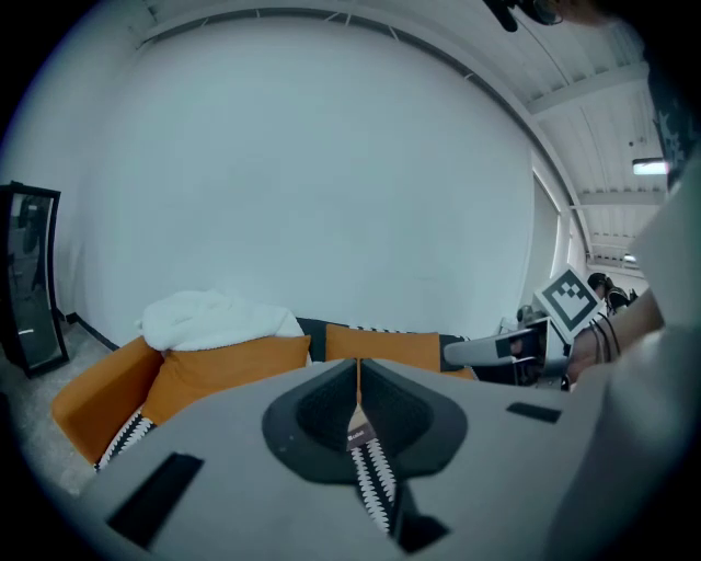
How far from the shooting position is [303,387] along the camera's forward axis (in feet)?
0.23

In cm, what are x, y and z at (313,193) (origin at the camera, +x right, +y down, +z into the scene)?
(-16.0, -35.9, 63.1)

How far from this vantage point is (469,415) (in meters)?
0.04

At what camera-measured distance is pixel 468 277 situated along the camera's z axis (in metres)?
0.87

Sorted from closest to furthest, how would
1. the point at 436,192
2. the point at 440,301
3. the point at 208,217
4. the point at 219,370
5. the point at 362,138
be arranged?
1. the point at 219,370
2. the point at 208,217
3. the point at 362,138
4. the point at 436,192
5. the point at 440,301

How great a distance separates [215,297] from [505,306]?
1.78m

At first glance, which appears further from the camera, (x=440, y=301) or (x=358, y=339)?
(x=440, y=301)

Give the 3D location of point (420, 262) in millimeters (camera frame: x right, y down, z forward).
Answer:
(333, -87, 781)

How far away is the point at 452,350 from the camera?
169 millimetres

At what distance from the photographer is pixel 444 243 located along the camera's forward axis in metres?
0.80

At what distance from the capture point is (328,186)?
639 millimetres

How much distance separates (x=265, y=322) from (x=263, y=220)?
401 mm

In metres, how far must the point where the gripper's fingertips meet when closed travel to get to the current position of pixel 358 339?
0.53

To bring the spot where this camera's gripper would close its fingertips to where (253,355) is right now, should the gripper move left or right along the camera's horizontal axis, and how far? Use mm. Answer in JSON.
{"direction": "left", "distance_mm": 310}

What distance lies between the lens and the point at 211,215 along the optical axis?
1.791 ft

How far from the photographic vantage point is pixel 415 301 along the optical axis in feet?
2.65

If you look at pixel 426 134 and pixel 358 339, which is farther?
pixel 426 134

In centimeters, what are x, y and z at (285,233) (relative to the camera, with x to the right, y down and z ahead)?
(-27.2, -18.7, 63.1)

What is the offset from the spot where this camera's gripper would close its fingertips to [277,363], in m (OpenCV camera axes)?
(-0.240, 0.206, 0.347)

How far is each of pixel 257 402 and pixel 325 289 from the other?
0.65 metres

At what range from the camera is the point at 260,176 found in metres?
0.57

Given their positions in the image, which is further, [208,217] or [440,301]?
[440,301]

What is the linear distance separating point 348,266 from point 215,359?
0.59 metres

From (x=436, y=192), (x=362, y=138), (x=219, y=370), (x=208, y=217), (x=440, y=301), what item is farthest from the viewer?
(x=440, y=301)

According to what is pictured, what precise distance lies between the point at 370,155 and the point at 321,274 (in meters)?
0.59

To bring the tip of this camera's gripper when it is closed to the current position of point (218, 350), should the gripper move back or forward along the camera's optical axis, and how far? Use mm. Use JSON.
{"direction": "forward", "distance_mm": 287}

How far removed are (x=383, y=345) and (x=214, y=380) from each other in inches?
22.95
